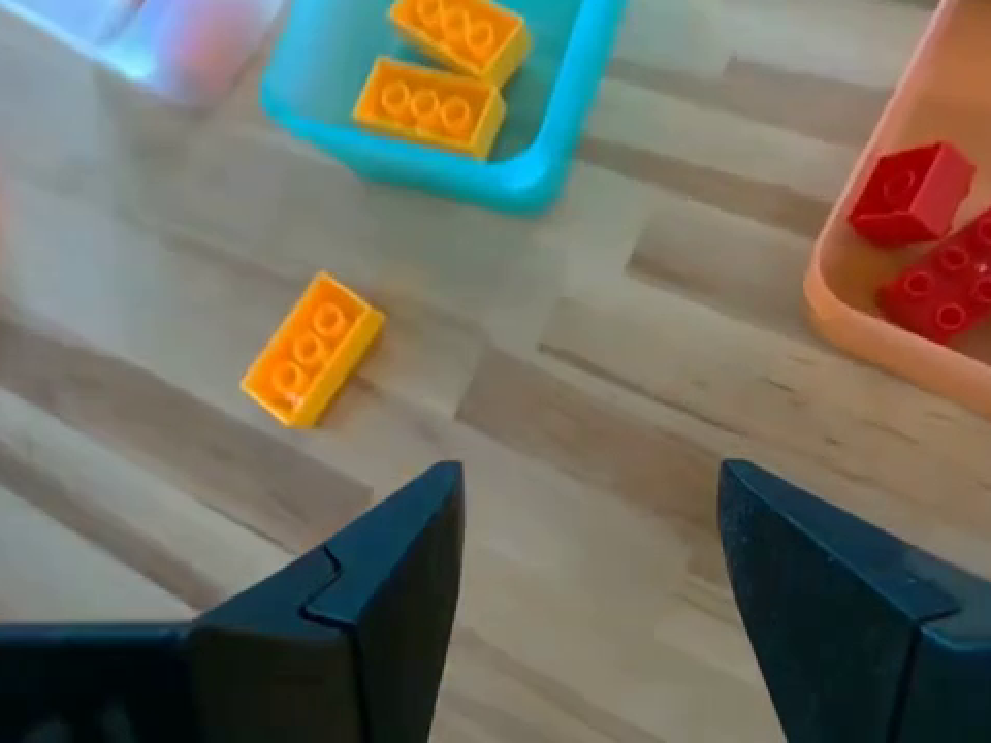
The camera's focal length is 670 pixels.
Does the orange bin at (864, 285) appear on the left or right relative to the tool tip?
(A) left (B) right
B
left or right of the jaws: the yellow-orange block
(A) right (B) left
B
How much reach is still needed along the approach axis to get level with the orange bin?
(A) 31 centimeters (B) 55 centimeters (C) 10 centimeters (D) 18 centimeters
D
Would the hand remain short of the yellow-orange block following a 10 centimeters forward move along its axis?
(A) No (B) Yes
B
